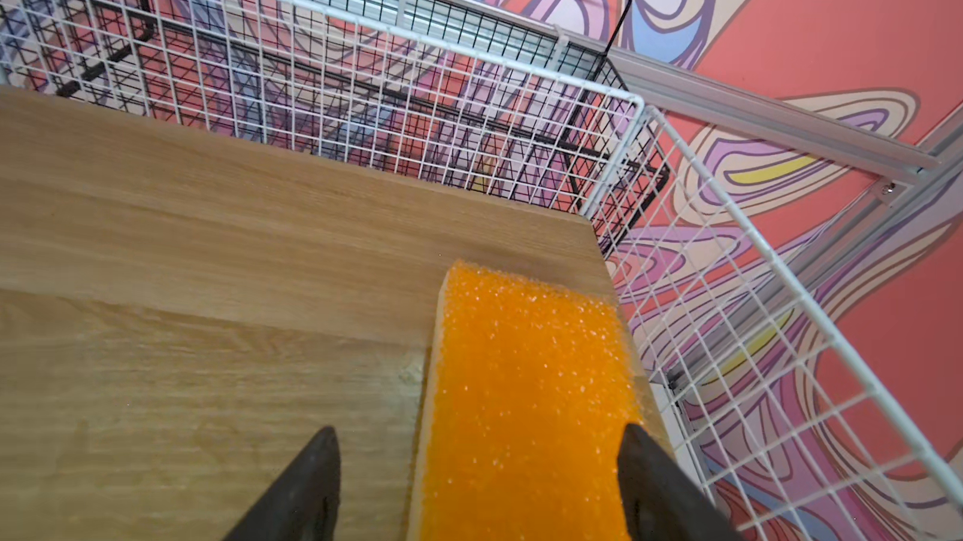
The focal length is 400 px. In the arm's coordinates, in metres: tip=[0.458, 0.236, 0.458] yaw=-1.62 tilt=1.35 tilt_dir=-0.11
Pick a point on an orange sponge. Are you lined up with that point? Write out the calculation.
Orange sponge: pixel (531, 407)
Spot straight below the gripper: (453, 473)
Offset right in the image ≈ 0.023 m
Offset up in the image ≈ 0.018 m
Image right, in the arm's axes = (cos(yaw), sin(yaw)) = (cos(-1.62), sin(-1.62)) = (-0.049, -0.999)
Image up, in the arm's axes = (-sin(yaw), cos(yaw)) = (0.999, -0.049)
Move = offset right × image right + offset up × image up = 0.023 × (-0.049, -0.999) + 0.018 × (0.999, -0.049) = (0.017, -0.024) m
New position = tip + move = (0.458, 0.236) + (0.017, -0.024) = (0.475, 0.212) m
Distance to move = √(0.017² + (-0.024)²) = 0.029 m
Lined up (within 0.02 m)? 0.029 ≥ 0.02, so no
